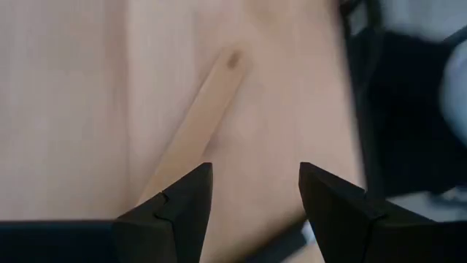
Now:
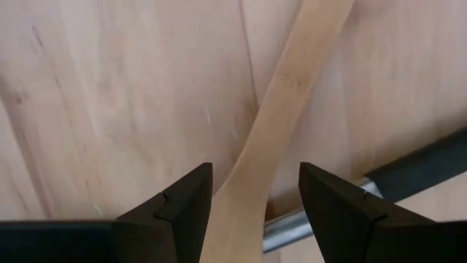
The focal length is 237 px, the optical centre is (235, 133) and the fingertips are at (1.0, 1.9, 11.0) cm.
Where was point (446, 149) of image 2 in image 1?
[269, 249]
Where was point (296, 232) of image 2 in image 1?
out of view
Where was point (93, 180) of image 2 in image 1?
out of view
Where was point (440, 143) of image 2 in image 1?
[268, 244]
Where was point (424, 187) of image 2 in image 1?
out of view
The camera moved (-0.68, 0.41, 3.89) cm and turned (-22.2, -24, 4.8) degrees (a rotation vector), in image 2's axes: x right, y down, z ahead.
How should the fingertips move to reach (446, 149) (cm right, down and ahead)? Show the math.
In image 1: (269, 249)
Lens distortion: small
With the camera's turn undone = (269, 249) rotated by (22.2, 24, -4.8) degrees = (381, 150)
Disparity in x = 381 − 446 = -65 px
Pixels from centre = 381 − 235 = 146 px
Depth = (focal length × move right − pixels from centre × move ahead) ÷ disparity = (237 × (-0.68) − 146 × 3.89) ÷ (-65) = (-161.16 − 567.94) ÷ (-65) = -729.1 ÷ (-65) = 11.2 cm
Right of the camera = (x − centre x) × depth ÷ focal length = (446 − 235) × 11.2 ÷ 237 = 10.0 cm
Down from the camera = (y − centre y) × depth ÷ focal length = (149 − 133) × 11.2 ÷ 237 = 0.8 cm
From the fingertips = (right, down, depth) − fingertips = (10.0, 0.8, 11.2) − (1.0, 1.9, 11.0) = (9.0, -1.1, 0.2) cm
Would closing now pinch that exact spot? no
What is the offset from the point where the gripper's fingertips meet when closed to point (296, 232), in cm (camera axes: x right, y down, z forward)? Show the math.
In image 1: out of view, so can't triangulate
Depth ≈ 12.5 cm
Right of the camera = (x − centre x) × depth ÷ focal length = (296 − 235) × 12.5 ÷ 237 = 3.2 cm
Down from the camera = (y − centre y) × depth ÷ focal length = (232 − 133) × 12.5 ÷ 237 = 5.2 cm
From the fingertips = (right, down, depth) − fingertips = (3.2, 5.2, 12.5) − (1.0, 1.9, 11.0) = (2.2, 3.3, 1.5) cm
Would closing now pinch that exact spot? no
